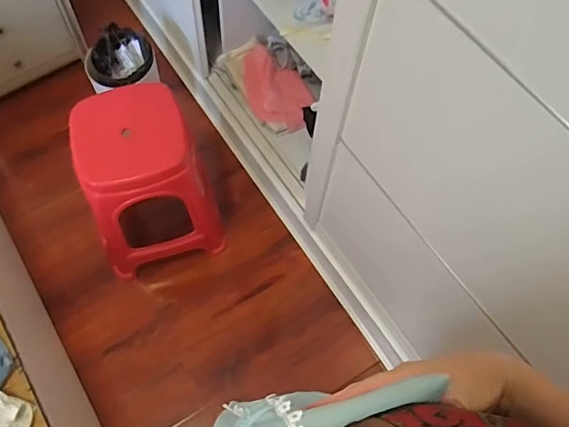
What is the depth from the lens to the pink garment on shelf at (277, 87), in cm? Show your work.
Opposite edges: (242, 67), (303, 117)
Actual size across the view ≈ 24.0 cm
Size in the image = √((303 - 242)² + (117 - 67)²) = 79 px
Focal length ≈ 490 px
Depth = focal length × actual size / size in the image = 490 × 24.0 / 79 = 148.9 cm
